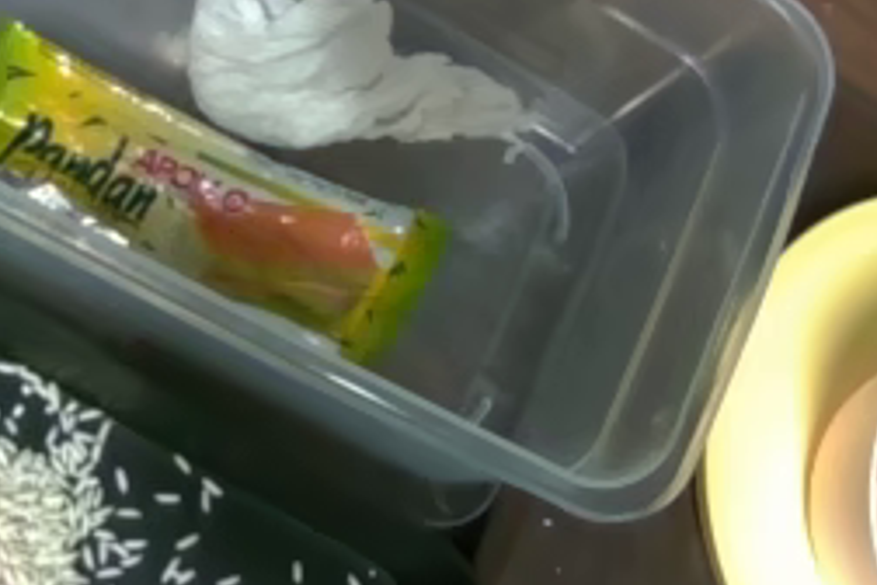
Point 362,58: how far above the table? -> Approx. 35mm.
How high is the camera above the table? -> Approx. 313mm.
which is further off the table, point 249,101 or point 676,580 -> Point 249,101.
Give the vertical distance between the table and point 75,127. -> Approx. 19mm.
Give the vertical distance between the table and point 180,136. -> Approx. 22mm.
